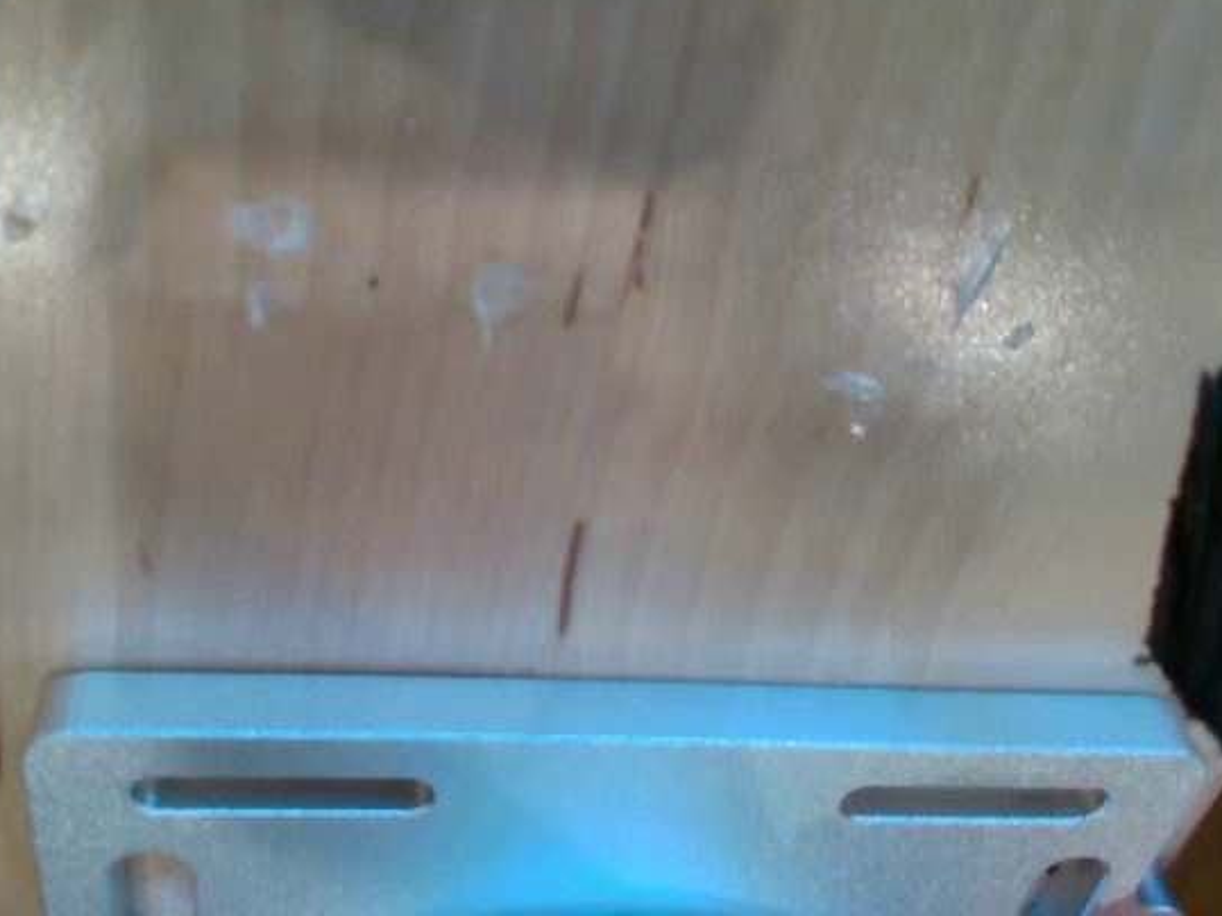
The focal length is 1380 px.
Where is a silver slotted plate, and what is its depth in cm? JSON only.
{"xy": [595, 792], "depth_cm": 13.8}
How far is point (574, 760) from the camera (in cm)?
13.5
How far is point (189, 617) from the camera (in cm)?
12.7
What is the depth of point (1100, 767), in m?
0.14
